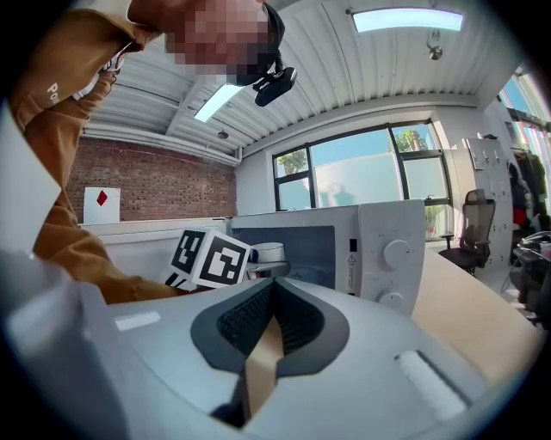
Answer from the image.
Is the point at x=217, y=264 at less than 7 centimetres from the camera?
no
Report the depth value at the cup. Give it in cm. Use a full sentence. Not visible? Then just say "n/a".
Seen from the camera, the cup lies at a depth of 25 centimetres.
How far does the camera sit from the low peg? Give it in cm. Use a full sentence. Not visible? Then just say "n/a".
n/a
